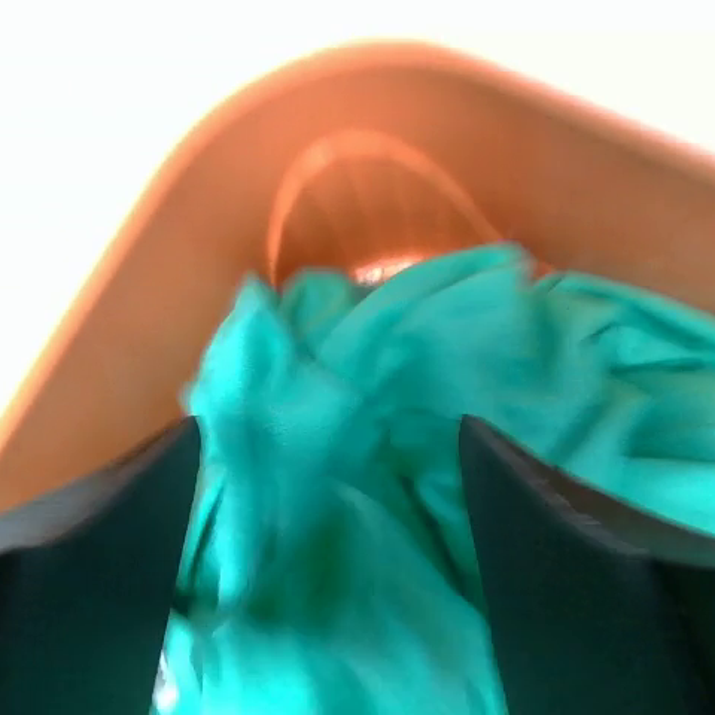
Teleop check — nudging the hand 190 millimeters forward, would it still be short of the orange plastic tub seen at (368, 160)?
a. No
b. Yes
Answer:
a.
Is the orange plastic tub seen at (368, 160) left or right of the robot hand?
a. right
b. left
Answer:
a.
